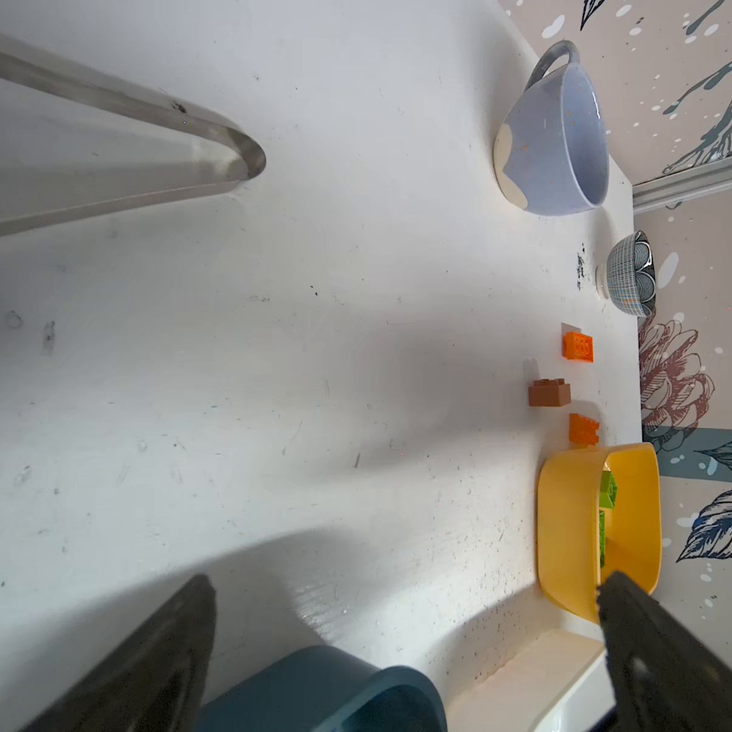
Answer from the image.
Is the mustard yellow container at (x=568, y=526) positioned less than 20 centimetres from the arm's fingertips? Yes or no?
no

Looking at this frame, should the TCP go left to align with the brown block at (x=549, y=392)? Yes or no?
no

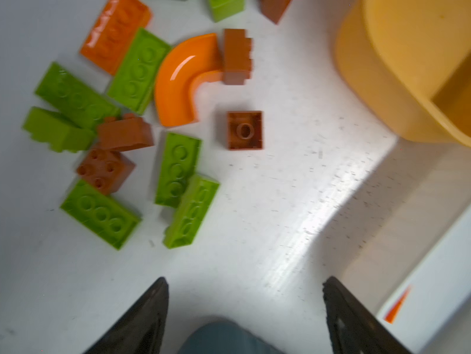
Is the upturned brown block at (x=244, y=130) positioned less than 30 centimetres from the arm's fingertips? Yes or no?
yes

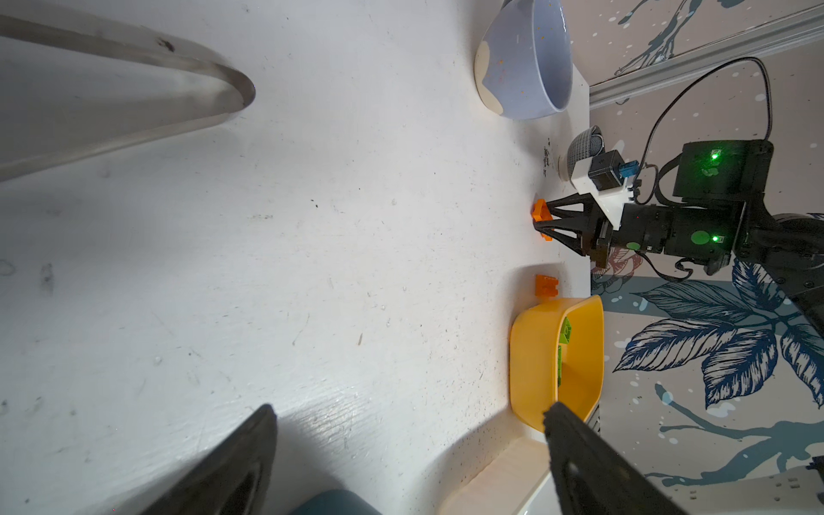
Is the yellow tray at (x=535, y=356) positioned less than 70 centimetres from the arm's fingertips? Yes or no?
yes

